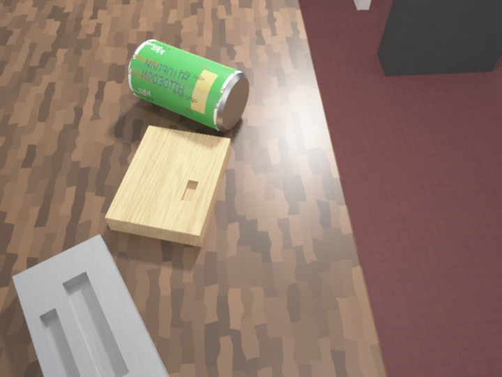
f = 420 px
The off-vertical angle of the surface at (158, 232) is 0°.
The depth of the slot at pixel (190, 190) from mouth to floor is 0.6 cm.
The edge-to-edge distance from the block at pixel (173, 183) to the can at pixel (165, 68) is 1.0 cm.
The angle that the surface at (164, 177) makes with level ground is 0°.
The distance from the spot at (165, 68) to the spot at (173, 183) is 12.7 cm.
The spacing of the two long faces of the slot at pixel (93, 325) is 2.0 cm.
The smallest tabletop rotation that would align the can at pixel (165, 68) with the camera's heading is 62°.
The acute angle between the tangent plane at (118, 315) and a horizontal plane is 0°.
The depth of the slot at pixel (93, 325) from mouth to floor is 1.0 cm.
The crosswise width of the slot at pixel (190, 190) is 1.0 cm.
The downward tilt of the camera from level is 55°.
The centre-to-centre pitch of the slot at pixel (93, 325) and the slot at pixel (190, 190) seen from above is 14.2 cm.
